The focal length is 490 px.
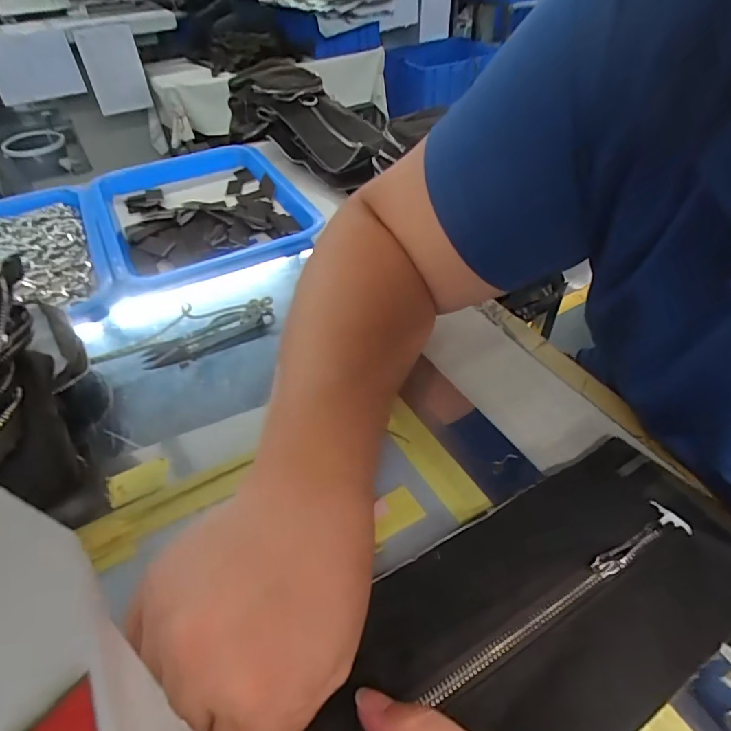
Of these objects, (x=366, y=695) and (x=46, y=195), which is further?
(x=46, y=195)

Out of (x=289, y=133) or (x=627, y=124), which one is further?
(x=289, y=133)

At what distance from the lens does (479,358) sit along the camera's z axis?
1.378 feet

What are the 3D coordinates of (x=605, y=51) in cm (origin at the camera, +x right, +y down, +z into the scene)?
(10.9, -14.2, 22.0)

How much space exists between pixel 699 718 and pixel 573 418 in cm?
19.3

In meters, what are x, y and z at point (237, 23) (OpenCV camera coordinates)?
(-0.566, -1.513, 2.148)

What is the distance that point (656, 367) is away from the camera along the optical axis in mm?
286

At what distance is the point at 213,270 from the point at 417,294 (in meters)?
0.25

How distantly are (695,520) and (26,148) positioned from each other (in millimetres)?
2682

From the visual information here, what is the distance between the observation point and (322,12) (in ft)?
6.22

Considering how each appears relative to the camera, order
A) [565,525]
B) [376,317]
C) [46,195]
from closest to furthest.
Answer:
[565,525] → [376,317] → [46,195]

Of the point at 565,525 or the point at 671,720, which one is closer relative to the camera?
the point at 671,720

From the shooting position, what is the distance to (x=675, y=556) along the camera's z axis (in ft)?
0.89

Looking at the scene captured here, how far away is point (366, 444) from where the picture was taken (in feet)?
0.84

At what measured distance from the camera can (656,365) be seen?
0.28m

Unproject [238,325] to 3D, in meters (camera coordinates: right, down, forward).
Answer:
(-0.111, -0.035, 0.425)

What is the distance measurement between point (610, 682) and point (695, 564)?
0.09 meters

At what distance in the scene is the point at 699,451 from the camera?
0.29 meters

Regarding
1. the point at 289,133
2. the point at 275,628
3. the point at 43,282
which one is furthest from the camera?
the point at 289,133

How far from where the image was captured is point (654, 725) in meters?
0.22

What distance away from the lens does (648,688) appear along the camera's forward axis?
9.04 inches

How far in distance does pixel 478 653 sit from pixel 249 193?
1.927 feet

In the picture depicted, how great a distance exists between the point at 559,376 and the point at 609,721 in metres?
0.24
